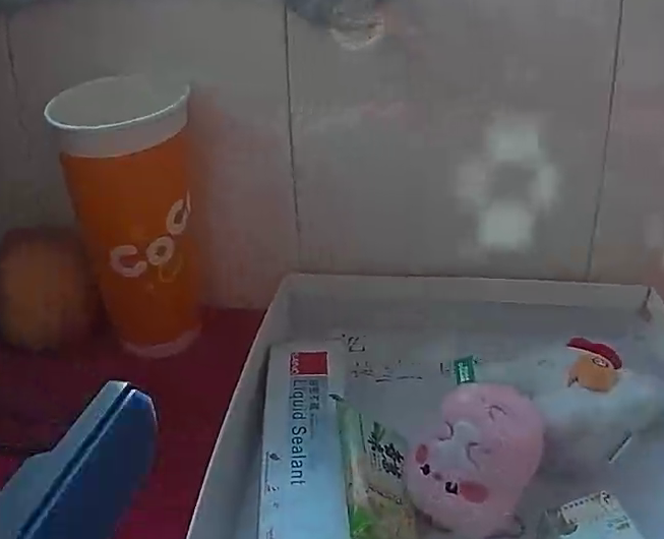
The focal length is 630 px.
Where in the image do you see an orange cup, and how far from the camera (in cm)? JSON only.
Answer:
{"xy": [140, 217], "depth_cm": 34.3}

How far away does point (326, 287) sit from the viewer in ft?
1.353

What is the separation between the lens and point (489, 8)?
0.326 m

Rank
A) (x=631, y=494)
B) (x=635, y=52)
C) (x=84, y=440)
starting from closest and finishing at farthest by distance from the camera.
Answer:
(x=84, y=440) → (x=631, y=494) → (x=635, y=52)

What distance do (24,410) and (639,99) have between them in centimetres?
42.7

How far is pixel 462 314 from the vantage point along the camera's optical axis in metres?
0.411

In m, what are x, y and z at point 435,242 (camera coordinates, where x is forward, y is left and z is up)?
(0.409, -0.068, 0.018)

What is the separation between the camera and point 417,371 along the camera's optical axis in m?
0.388

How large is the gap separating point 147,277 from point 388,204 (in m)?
0.158

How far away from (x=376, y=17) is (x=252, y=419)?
23.3cm

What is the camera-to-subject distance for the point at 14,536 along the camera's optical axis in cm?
7.1

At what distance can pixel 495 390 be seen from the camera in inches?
10.96

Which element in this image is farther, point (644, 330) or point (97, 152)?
point (644, 330)

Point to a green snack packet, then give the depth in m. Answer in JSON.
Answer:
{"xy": [381, 491], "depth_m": 0.276}

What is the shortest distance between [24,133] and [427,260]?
296mm

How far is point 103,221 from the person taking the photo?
0.341m

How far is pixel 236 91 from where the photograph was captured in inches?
14.54

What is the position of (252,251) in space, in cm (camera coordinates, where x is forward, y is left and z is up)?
(42.7, 5.4, 1.2)

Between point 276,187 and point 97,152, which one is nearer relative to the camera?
point 97,152
